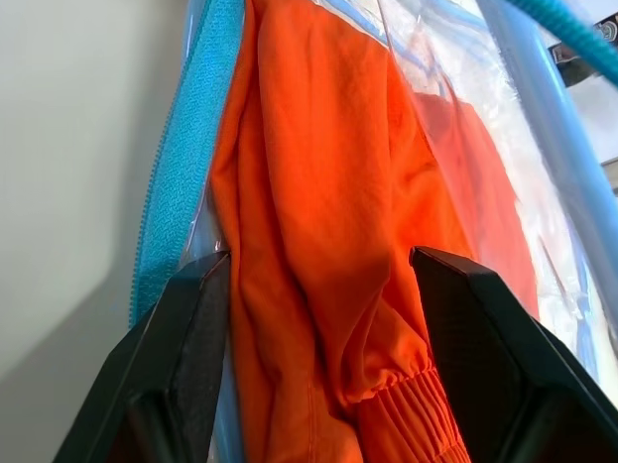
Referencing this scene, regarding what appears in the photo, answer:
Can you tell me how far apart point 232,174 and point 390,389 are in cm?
7.0

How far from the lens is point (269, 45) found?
0.368 ft

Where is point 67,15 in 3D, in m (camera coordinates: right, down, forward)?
(-0.067, -0.060, 0.106)

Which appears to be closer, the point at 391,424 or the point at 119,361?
the point at 119,361

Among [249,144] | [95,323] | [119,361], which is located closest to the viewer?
[119,361]

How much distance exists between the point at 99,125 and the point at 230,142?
0.034 metres

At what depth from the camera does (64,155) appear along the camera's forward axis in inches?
3.74

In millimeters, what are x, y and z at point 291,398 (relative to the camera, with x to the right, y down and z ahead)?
(-4, 38, 89)

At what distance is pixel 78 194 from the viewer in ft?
0.308

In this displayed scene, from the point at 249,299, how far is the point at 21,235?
5.3 cm

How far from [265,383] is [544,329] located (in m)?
0.059

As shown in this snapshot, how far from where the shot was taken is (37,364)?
8.1 centimetres

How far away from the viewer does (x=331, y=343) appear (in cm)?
9.6

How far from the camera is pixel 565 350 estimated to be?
66mm

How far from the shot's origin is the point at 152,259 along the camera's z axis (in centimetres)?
9.2

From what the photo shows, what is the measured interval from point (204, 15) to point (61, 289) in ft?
0.275

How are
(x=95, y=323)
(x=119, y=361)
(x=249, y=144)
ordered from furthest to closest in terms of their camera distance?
(x=249, y=144), (x=95, y=323), (x=119, y=361)

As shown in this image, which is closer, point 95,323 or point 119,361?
point 119,361

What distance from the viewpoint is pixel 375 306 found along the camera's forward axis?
9.9cm

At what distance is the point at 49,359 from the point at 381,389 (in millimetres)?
76

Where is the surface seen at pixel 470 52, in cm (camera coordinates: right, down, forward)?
(10.2, -11.3, 24.8)

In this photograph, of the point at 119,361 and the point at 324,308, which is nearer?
the point at 119,361

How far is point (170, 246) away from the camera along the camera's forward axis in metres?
0.094
